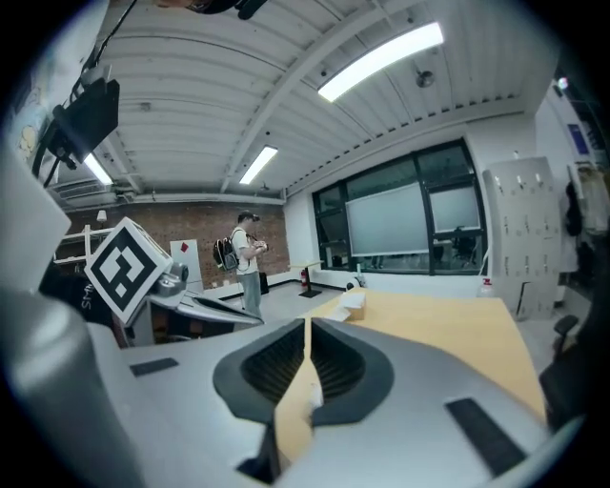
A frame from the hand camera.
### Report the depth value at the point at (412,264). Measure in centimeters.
About 227.5 cm

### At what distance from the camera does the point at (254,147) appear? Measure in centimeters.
About 201.6 cm

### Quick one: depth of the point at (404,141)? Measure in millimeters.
About 1730 mm

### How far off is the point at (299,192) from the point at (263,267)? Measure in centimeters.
About 230.4 cm

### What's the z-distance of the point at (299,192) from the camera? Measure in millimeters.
About 3784 mm

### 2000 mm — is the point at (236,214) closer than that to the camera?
No

